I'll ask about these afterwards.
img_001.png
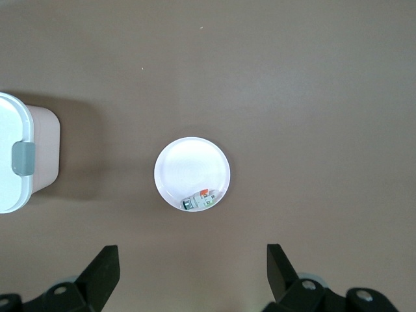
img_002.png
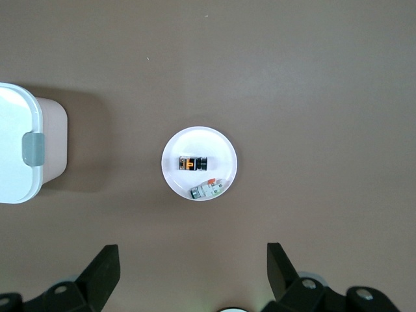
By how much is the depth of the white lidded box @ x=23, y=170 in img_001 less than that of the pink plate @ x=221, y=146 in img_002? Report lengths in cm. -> 13.9 centimeters.
